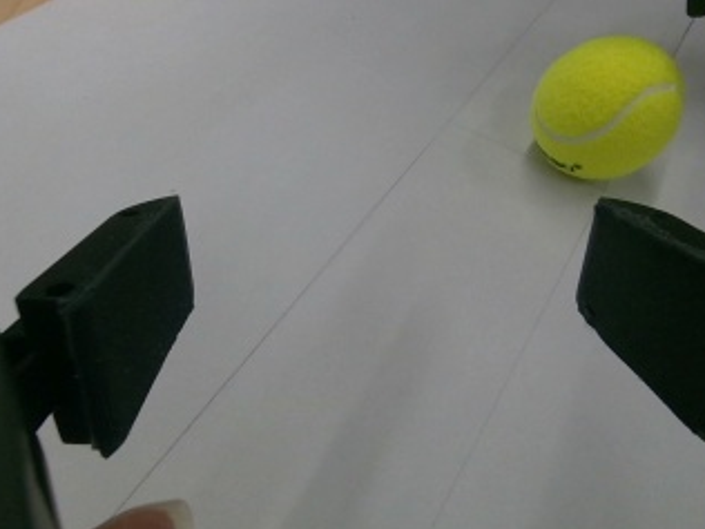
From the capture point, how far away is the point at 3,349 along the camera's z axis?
6.6 cm

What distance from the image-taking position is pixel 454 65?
313mm

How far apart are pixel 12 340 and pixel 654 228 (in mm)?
102

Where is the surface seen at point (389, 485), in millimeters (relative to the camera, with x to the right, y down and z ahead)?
(13, 78, 170)

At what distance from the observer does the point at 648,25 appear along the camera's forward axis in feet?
1.13

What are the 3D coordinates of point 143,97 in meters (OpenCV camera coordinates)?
(-0.124, -0.100, 0.288)

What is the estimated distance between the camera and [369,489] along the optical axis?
6.65 inches

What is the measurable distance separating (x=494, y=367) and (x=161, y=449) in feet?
0.43

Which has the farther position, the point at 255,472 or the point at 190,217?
the point at 190,217

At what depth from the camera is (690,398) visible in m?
0.07

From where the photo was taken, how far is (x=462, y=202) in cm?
24.6

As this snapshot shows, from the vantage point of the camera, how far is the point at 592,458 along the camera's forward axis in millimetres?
176

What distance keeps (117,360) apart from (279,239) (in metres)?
0.16

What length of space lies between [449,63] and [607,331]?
0.868ft

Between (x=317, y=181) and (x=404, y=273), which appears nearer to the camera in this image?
(x=404, y=273)

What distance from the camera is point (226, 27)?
33.2cm

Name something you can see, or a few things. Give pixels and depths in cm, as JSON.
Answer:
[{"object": "ball", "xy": [605, 106], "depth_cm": 20.9}]

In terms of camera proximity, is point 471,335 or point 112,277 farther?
point 471,335
